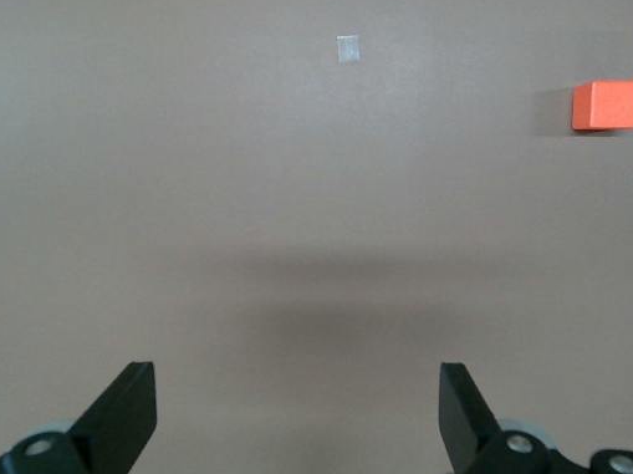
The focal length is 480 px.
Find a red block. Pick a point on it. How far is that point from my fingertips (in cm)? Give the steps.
Where the fingertips would meet: pixel (299, 373), depth ≈ 16.4 cm
Red block: pixel (606, 103), depth ≈ 51.4 cm
Ahead = object depth - fingertip depth = 51.4 - 16.4 = 35.0 cm
Right of the fingertips ≈ 30.7 cm
Down from the fingertips ≈ -15.6 cm
Distance = √(ahead² + right² + down²) = √(35.0² + 30.7² + (-15.6)²) = 49.1 cm
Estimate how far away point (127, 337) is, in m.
0.621
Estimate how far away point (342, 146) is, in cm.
58.0
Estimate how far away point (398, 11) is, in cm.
56.1
